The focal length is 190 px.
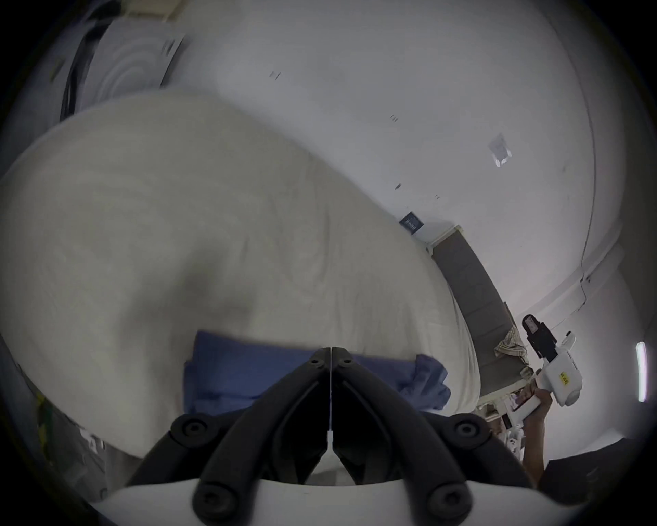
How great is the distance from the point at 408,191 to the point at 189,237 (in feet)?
4.12

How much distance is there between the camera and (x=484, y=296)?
2.957 feet

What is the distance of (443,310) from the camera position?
0.86 m

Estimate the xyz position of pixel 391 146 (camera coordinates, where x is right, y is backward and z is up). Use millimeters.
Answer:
(362, -958, 678)

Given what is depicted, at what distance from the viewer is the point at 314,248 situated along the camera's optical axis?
18.21 inches

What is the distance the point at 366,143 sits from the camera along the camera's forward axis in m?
0.95

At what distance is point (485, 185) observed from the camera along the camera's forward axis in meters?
1.07

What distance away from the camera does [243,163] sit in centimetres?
46.0

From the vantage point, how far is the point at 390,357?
43.5cm

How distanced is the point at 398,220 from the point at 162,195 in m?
1.36

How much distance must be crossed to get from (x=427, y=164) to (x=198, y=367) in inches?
53.77

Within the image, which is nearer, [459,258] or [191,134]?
[191,134]

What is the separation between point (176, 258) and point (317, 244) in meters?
0.32

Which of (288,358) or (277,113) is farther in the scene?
(277,113)

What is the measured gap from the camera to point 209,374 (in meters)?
0.18

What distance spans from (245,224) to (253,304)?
166mm

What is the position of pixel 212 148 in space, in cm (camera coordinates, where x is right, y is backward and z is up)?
(-31.4, -40.7, 31.2)

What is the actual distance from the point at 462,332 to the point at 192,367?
3.774 feet

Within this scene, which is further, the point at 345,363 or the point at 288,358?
the point at 288,358

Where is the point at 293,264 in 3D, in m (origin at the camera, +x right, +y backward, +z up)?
(-0.071, -0.388, -0.001)

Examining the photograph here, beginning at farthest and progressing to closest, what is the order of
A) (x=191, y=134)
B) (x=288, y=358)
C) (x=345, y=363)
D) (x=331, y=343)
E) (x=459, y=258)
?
1. (x=459, y=258)
2. (x=191, y=134)
3. (x=331, y=343)
4. (x=288, y=358)
5. (x=345, y=363)

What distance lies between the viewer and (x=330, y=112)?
828 mm

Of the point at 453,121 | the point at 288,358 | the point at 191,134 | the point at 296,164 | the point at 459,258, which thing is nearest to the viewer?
the point at 288,358
